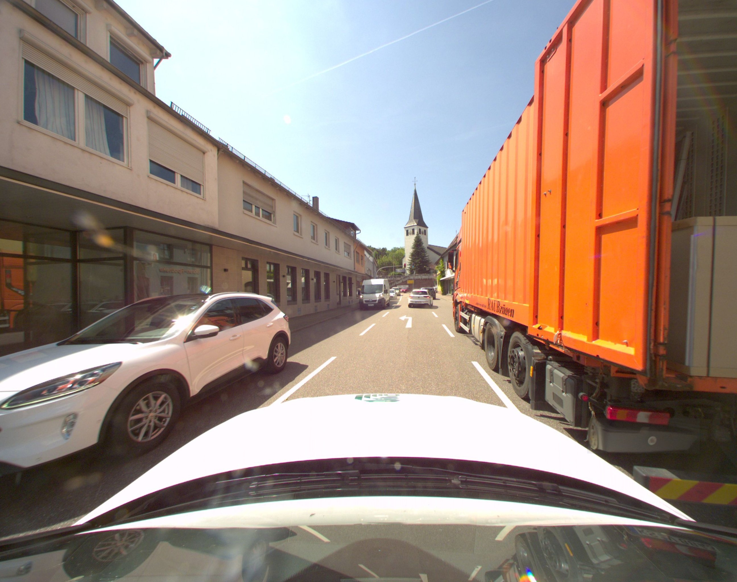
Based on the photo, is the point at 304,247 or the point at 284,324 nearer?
the point at 284,324

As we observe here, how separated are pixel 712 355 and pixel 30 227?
12.4 metres

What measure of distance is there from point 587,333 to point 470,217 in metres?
5.96

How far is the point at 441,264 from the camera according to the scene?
1849 inches

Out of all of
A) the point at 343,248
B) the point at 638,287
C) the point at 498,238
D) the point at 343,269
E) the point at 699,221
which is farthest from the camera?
the point at 343,248

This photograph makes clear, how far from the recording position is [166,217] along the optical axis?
672cm

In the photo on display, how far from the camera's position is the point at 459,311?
9.26 m

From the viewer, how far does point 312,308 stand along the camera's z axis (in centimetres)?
1823

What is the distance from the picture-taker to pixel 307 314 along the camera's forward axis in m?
17.3

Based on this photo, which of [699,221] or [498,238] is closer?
[699,221]

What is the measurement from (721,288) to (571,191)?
3.60ft

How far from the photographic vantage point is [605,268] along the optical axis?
1921 millimetres

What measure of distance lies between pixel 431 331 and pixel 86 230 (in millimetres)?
10449

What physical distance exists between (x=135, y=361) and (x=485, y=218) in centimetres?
596

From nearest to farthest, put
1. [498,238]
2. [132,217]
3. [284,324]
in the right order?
1. [498,238]
2. [284,324]
3. [132,217]

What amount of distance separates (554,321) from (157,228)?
903 centimetres

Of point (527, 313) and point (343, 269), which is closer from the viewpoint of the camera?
point (527, 313)

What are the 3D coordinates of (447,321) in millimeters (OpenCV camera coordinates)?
(3457, 1471, 12847)

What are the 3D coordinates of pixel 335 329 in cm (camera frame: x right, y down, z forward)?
(-157, 165, 1149)

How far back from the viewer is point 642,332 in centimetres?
167

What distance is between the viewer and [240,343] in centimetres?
430

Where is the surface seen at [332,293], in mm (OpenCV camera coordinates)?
(-3295, 354, 22153)

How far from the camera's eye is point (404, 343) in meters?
7.51
